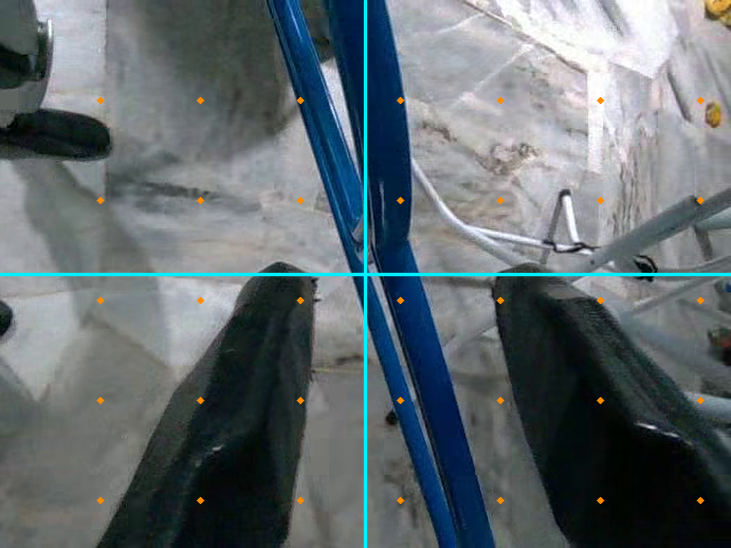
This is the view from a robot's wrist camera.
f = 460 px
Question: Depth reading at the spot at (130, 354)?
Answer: 29.6 inches.

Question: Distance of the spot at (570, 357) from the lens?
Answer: 2.6 inches.

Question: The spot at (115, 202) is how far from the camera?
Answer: 29.3 inches.

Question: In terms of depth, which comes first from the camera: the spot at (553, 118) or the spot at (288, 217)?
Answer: The spot at (288, 217).

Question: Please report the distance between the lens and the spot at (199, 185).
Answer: 31.6 inches.

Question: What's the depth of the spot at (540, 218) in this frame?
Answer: 47.1 inches.

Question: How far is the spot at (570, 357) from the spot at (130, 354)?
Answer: 31.9 inches.

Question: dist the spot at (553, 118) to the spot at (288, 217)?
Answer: 31.7 inches.

